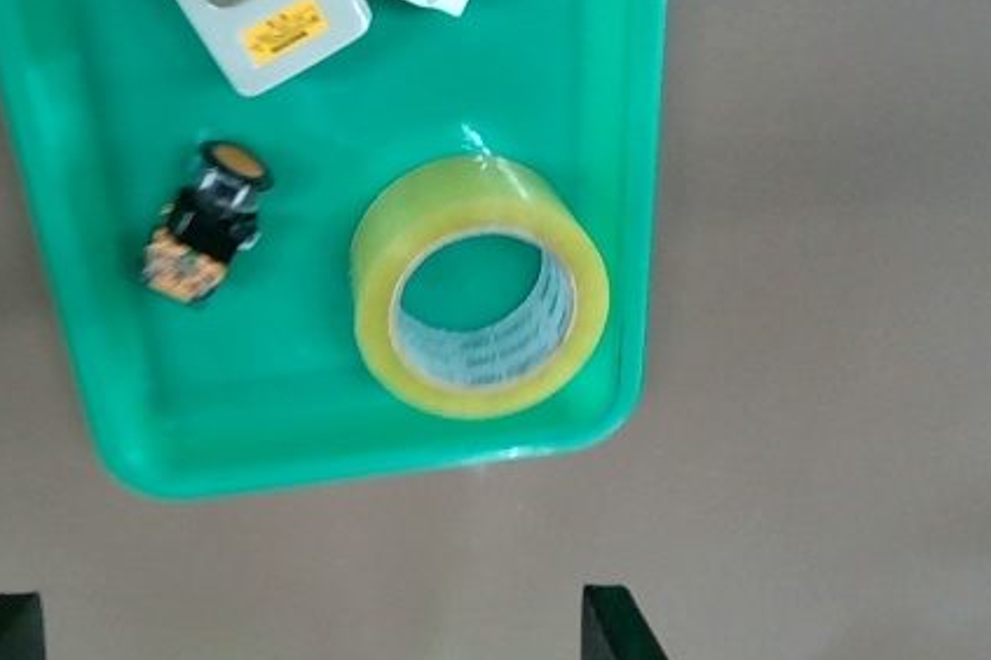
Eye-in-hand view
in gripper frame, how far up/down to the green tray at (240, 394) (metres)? down by 0.028 m
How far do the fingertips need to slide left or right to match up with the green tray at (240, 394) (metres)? left by 0.057 m
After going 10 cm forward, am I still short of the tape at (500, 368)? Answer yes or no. yes
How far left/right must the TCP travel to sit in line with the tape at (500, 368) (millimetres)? right by 67 mm
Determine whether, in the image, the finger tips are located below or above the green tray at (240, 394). below
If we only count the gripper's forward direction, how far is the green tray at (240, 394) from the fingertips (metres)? 0.283 m
